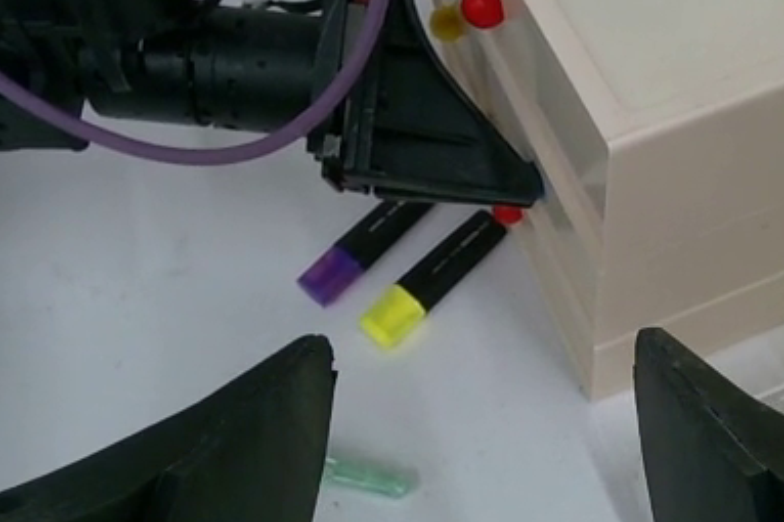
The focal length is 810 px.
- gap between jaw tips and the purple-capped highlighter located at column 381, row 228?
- 35.4 centimeters
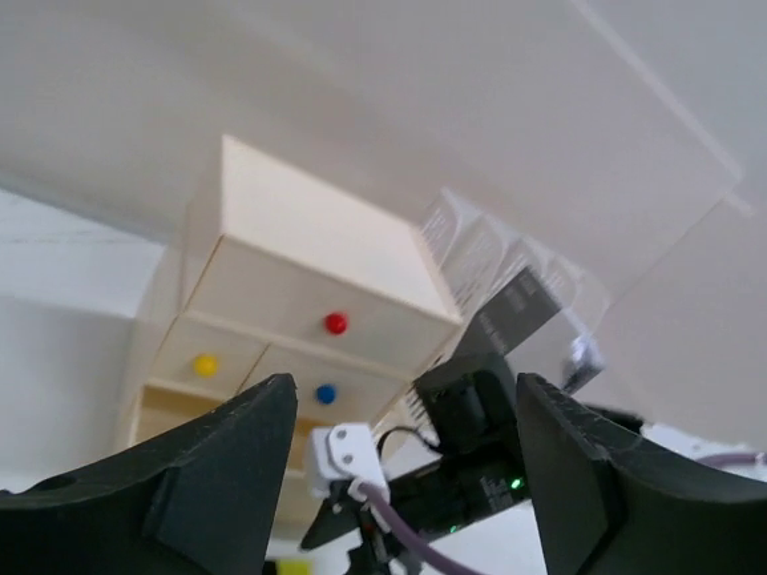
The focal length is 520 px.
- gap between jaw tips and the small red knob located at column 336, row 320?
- 28.6 centimeters
